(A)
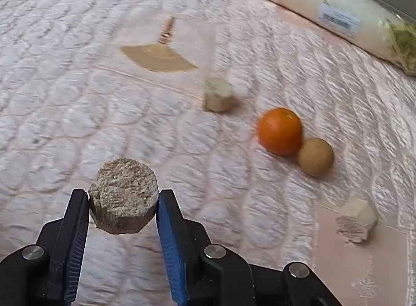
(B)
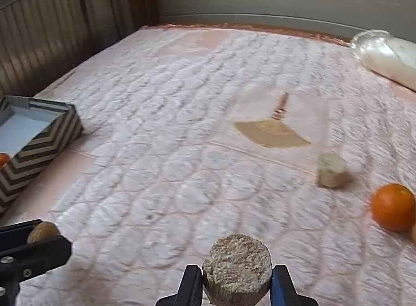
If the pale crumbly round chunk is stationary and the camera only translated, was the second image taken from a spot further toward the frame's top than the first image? Yes
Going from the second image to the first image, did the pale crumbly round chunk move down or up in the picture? Up
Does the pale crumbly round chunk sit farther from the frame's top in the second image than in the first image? Yes
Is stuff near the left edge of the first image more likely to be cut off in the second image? No
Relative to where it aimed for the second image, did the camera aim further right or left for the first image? Right
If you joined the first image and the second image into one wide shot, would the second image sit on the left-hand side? Yes
